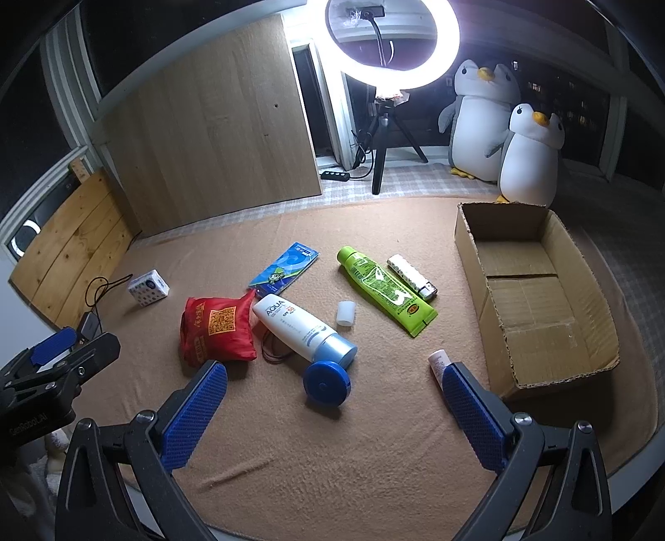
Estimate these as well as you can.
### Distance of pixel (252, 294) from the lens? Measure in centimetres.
Maybe 33.5 cm.

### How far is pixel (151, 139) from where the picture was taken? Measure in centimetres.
Roughly 42.3 cm.

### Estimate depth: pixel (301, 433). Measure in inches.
That's 9.4 in.

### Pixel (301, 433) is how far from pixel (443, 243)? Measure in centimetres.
Somewhere around 32.2 cm.

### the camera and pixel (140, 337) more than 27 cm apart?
yes

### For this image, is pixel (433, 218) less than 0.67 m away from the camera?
yes

